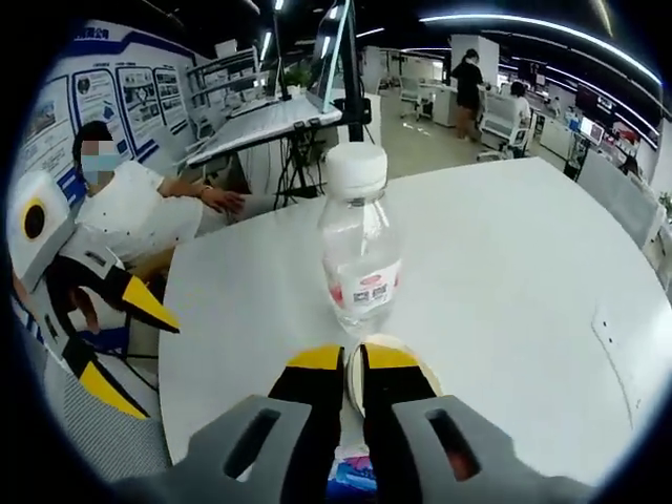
How far is the spot at pixel (x=502, y=125) beyond the bottle @ (x=359, y=252) as seen from the camera?
a. 2416 millimeters
b. 1624 millimeters
-> b. 1624 millimeters
What is the Euclidean distance between the spot at pixel (x=435, y=364) and the spot at pixel (x=502, y=125)?
a. 1284 millimeters
b. 2717 millimeters
c. 5748 millimeters
-> b. 2717 millimeters
Not the pixel distance, the real one: how far is the spot at pixel (x=477, y=135) from the spot at pixel (x=308, y=208)?
a. 3347 millimeters
b. 2244 millimeters
-> a. 3347 millimeters
What distance is the spot at pixel (x=260, y=122) from the camera at?
a. 166 millimeters
b. 336 millimeters
c. 478 millimeters
d. 236 millimeters
-> b. 336 millimeters
The spot at pixel (x=435, y=364) is how far from the camera?
a. 179 millimeters
b. 341 millimeters
-> a. 179 millimeters
Estimate the distance between the camera and the spot at pixel (x=477, y=135).
a. 3911 millimeters
b. 5972 millimeters
c. 2562 millimeters
-> c. 2562 millimeters
From where this photo was taken, how far away is the spot at pixel (x=519, y=190)?
a. 396 millimeters
b. 1007 millimeters
c. 631 millimeters
-> a. 396 millimeters
